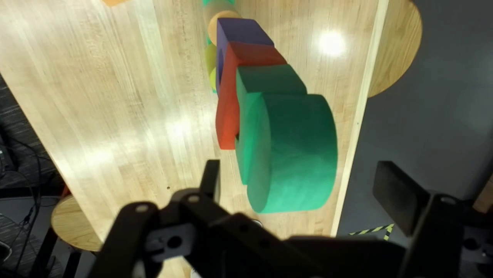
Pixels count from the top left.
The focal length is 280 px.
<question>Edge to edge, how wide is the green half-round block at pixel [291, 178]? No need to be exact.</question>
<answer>Approx. 5 cm.</answer>
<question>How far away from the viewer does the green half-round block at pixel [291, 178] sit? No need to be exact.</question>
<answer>Approx. 15 cm.</answer>
